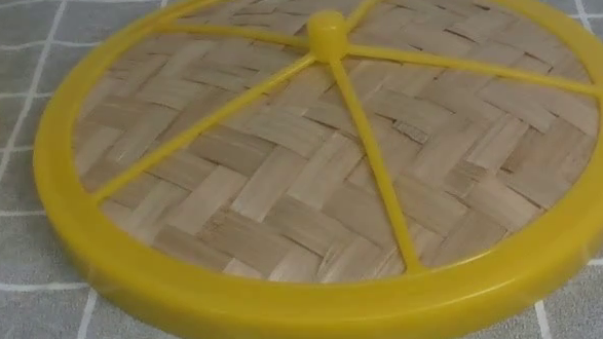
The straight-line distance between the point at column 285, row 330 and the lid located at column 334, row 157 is 7.0 centimetres.
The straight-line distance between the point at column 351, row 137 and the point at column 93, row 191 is 9.4 centimetres.
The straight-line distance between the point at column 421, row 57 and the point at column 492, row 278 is 11.0 centimetres.
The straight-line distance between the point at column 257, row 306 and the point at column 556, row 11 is 20.4 centimetres.
